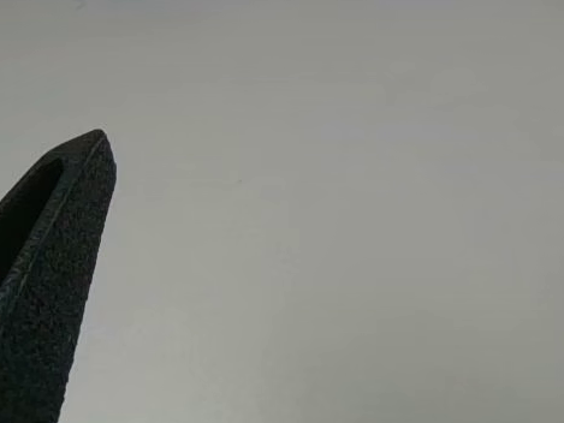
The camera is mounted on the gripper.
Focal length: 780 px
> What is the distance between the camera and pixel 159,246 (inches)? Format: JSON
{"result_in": 12.1}
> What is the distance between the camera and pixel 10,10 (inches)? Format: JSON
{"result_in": 18.0}
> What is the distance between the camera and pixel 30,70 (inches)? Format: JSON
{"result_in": 16.1}
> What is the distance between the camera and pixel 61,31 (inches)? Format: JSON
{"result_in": 17.1}
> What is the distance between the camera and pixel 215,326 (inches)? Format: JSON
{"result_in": 10.9}
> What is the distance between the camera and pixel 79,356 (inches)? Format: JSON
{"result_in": 10.7}
